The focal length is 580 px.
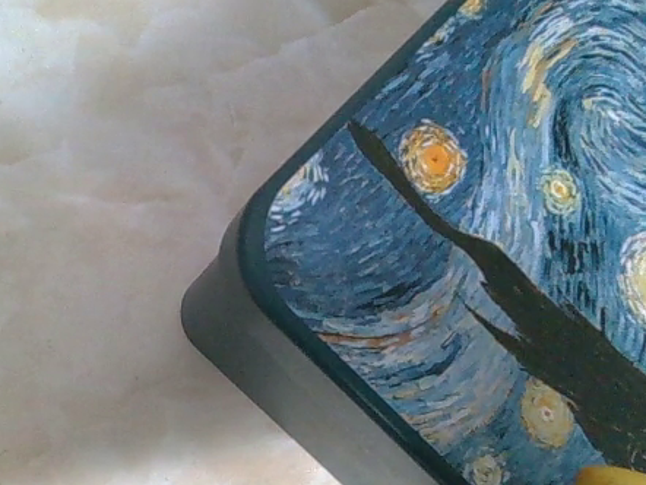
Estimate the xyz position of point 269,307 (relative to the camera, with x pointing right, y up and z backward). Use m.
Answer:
(-0.008, -0.010, -0.087)

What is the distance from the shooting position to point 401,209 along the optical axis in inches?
3.82

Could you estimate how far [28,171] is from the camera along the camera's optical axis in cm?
14.6

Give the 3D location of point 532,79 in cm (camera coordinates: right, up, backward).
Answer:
(4.0, 3.1, -11.5)

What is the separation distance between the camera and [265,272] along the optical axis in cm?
8.7

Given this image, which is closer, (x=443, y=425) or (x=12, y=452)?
(x=443, y=425)

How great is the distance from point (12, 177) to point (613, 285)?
141 mm

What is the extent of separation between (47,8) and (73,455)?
0.402 feet

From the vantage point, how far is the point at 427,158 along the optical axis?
10.1cm

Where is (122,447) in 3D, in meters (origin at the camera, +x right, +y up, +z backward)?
(-0.051, -0.052, -0.138)

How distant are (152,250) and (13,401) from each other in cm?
5.2

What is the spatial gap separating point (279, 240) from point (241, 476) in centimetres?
8.8

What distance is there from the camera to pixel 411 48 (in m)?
0.106

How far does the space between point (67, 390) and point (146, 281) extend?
3.5 centimetres

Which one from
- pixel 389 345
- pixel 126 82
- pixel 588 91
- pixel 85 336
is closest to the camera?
pixel 389 345

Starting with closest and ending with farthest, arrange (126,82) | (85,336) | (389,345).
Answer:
(389,345)
(85,336)
(126,82)

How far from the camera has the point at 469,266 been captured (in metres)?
0.100

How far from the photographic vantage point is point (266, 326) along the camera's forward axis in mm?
92

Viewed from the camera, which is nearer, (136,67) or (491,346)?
(491,346)

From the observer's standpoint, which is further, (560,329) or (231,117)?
(231,117)

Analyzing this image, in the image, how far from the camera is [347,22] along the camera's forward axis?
7.81 inches

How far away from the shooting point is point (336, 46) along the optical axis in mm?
194

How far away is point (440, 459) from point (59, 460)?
94 mm
